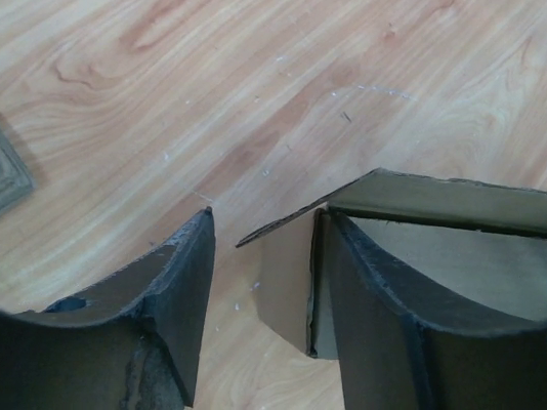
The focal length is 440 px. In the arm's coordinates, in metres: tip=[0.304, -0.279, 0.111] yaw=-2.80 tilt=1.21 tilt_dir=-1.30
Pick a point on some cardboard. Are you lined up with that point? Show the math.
Cardboard: at (492, 231)
Spot straight below the gripper: (237, 254)
Gap right in the image: about 0.087 m
Gap up in the image: about 0.000 m
Image right, in the arm's axes = (cos(yaw), sin(yaw)) = (cos(-2.80), sin(-2.80)) = (-0.942, -0.335)
Image up, in the arm's axes = (-sin(yaw), cos(yaw)) = (0.335, -0.942)
Move = gap right * image right + gap up * image up = 0.087 * (-0.942, -0.335) + 0.000 * (0.335, -0.942) = (-0.082, -0.029) m
New position = tip + move = (0.304, -0.279) + (-0.082, -0.029) = (0.222, -0.308) m
Length of the move = sqrt((-0.082)^2 + (-0.029)^2) = 0.087 m
Lined up (within 0.02 m)? 0.087 >= 0.02, so no
